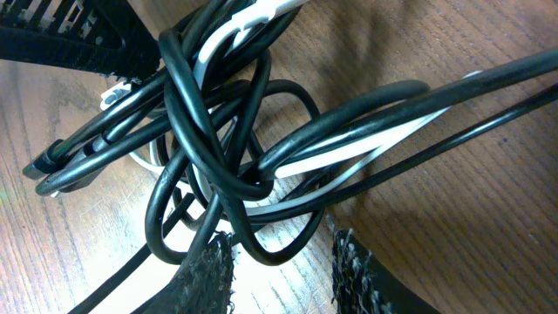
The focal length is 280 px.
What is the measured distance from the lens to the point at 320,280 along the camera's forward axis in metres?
0.130

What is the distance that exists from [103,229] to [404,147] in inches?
6.85

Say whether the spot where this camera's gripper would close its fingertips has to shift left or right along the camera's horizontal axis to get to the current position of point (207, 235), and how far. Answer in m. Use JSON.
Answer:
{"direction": "left", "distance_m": 0.022}

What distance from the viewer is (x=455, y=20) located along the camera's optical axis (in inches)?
4.84

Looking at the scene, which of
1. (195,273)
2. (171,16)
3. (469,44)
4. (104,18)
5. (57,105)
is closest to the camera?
(195,273)

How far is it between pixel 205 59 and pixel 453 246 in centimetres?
11.8

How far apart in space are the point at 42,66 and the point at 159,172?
0.129 metres

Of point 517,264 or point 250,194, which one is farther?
point 517,264

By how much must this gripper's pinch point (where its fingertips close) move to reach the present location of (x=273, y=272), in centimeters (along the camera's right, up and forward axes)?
(-0.1, -2.2, 4.2)

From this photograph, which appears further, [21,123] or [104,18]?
[21,123]

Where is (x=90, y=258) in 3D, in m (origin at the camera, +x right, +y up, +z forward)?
(-0.113, -0.062, 0.170)

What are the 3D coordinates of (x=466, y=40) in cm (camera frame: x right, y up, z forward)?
(8.2, 5.0, 12.1)

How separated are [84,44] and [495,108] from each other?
15.8 cm

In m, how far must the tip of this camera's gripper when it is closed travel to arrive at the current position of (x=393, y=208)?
0.060

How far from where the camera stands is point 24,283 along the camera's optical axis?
0.606 ft

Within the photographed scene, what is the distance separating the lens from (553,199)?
107 mm

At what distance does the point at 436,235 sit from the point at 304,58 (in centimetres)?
10.1

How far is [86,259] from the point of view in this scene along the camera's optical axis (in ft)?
0.561

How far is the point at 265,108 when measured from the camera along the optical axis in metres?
0.145

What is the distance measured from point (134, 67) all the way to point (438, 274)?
0.148m

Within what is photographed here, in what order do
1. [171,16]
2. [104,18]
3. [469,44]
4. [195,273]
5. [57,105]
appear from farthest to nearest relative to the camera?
[57,105]
[171,16]
[469,44]
[104,18]
[195,273]

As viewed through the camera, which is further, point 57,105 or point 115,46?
point 57,105

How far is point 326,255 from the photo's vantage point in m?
0.130

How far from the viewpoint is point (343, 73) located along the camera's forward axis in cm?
13.5

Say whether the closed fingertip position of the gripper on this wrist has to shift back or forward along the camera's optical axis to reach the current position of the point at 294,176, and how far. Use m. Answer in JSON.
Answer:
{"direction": "forward", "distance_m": 0.043}

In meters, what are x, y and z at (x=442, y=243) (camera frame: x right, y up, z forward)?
(0.069, -0.037, 0.117)

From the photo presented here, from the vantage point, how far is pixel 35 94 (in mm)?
198
